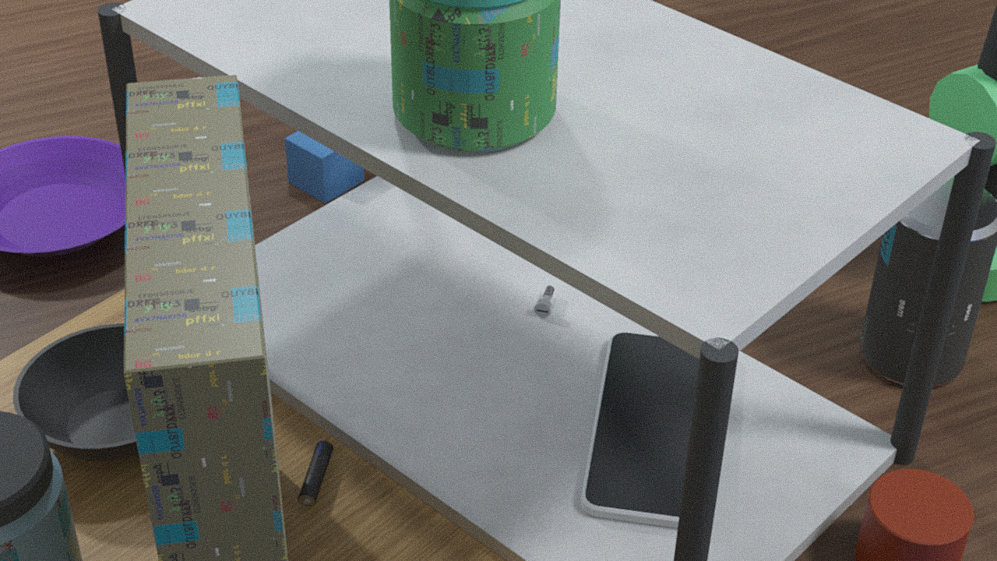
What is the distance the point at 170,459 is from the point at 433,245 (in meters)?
0.471

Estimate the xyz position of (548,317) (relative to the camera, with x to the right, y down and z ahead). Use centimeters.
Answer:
(3.3, 2.4, 98.8)

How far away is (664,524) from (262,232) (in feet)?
1.259

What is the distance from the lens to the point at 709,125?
77.7cm

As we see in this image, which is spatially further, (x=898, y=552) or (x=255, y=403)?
(x=898, y=552)

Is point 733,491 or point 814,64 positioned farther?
point 814,64

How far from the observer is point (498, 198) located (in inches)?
28.53

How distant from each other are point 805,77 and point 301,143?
412mm

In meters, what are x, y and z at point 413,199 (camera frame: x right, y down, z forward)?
(-0.061, -0.058, 1.089)

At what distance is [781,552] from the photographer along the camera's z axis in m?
0.834

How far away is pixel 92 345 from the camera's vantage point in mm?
938

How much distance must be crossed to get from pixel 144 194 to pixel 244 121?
21.46 inches

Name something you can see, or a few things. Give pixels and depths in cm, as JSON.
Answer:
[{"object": "plate", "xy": [60, 194], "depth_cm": 109.9}, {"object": "phone", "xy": [641, 431], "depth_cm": 89.5}]

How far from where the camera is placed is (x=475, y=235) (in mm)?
1056

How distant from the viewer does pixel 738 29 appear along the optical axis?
1.310 metres

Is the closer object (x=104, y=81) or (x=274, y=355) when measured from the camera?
(x=274, y=355)

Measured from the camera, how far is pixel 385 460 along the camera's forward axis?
0.885 metres

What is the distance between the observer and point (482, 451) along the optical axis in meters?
0.892
